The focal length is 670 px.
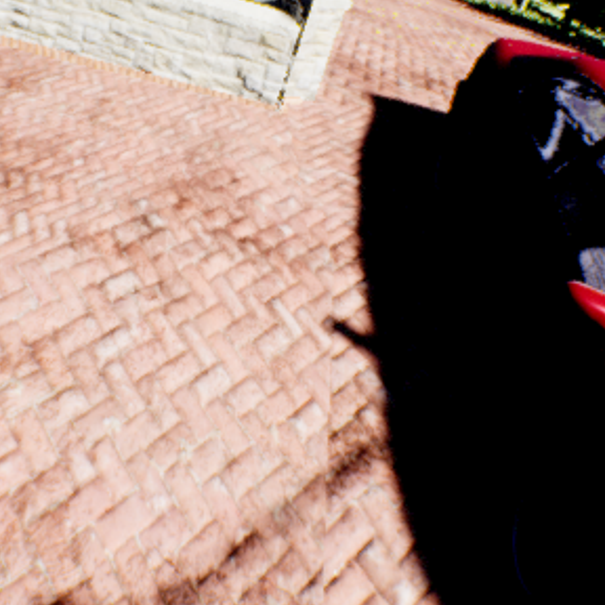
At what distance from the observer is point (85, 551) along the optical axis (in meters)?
2.85

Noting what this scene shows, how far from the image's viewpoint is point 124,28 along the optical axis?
5.23 metres

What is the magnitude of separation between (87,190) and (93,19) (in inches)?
78.3

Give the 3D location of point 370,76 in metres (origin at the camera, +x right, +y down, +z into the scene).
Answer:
(0.70, -2.41, 6.98)

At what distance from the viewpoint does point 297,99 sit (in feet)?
18.4

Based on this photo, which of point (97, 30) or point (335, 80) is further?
point (335, 80)

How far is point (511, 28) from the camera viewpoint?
41.8ft

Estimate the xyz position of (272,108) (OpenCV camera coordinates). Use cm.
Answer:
(-28, -168, 561)

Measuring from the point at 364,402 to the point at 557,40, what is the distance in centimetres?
1148

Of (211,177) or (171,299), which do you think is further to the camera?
(211,177)

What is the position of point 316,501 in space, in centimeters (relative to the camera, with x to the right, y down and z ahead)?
(3, 92, 348)

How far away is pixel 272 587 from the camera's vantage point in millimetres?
3129

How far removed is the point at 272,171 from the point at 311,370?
1718 mm

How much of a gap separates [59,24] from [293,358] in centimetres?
355

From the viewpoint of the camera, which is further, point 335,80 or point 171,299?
point 335,80

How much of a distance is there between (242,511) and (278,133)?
310 centimetres

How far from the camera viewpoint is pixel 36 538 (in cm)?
279

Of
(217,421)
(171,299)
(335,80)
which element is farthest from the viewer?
(335,80)

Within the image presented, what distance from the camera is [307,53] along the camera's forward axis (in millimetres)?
5404

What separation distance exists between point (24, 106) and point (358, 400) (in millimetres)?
3193

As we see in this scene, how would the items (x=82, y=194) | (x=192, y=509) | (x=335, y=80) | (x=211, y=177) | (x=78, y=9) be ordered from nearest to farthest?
(x=192, y=509) → (x=82, y=194) → (x=211, y=177) → (x=78, y=9) → (x=335, y=80)

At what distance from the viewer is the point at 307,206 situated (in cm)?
488

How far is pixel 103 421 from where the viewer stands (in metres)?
3.21
